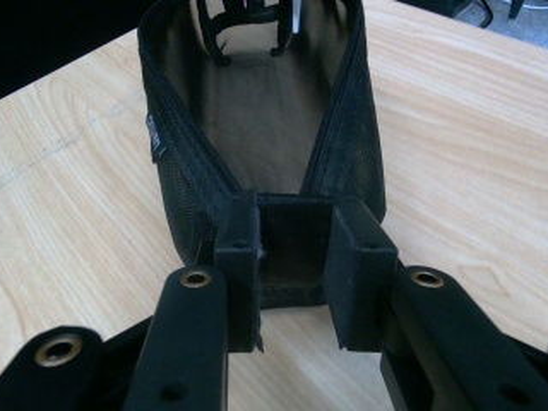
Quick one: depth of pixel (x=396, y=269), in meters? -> 0.078 meters
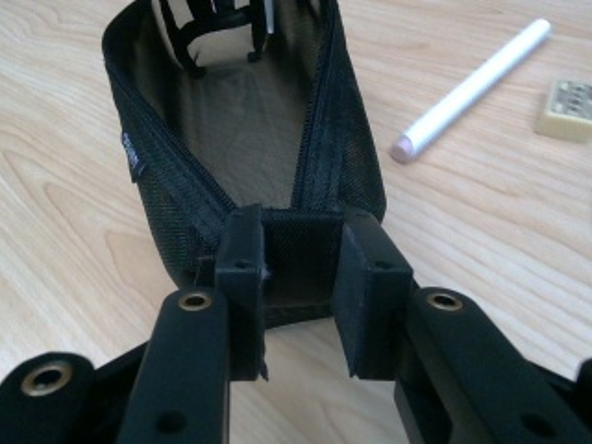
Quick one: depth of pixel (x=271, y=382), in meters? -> 0.148 meters
